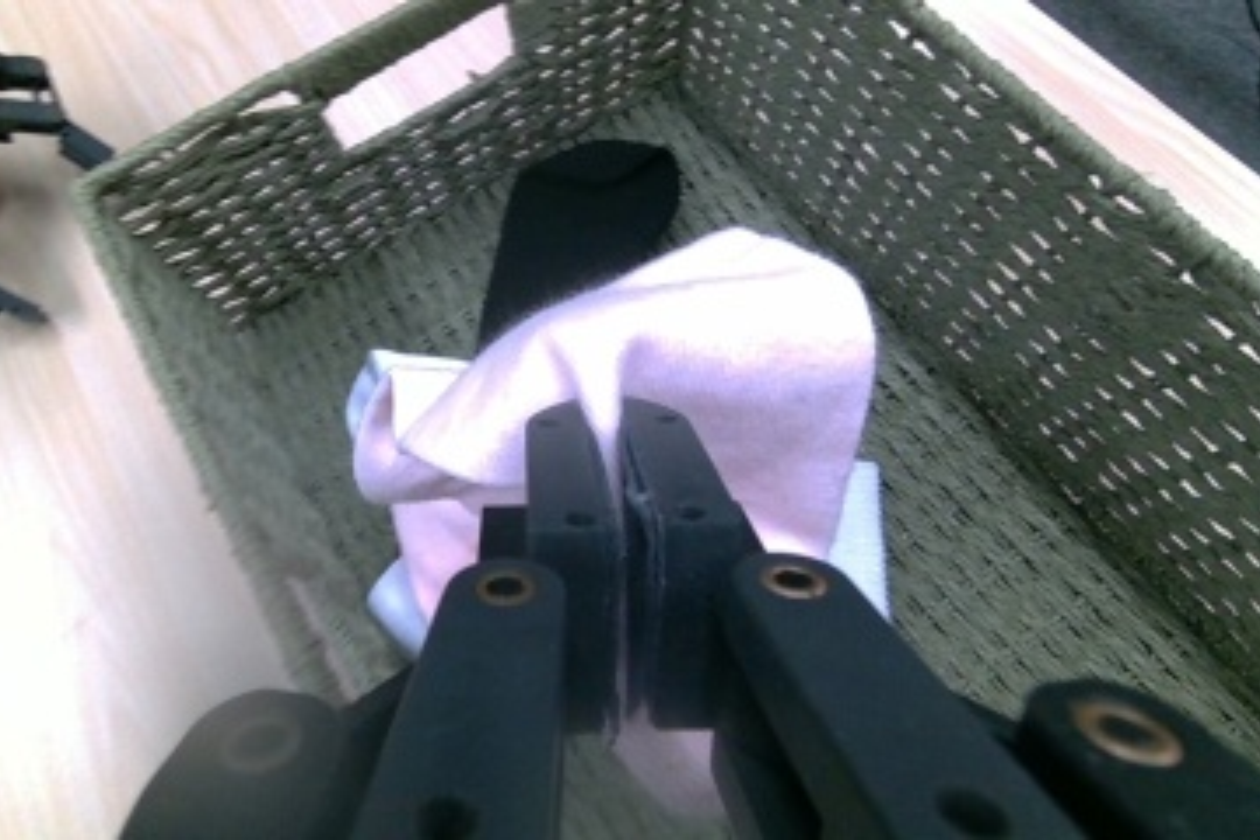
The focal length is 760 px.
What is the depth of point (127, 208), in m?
0.265
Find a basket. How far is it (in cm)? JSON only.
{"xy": [1072, 411], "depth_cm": 26.5}
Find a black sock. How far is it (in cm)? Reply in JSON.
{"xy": [593, 201], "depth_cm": 34.0}
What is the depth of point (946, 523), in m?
0.288
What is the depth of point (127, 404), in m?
0.358
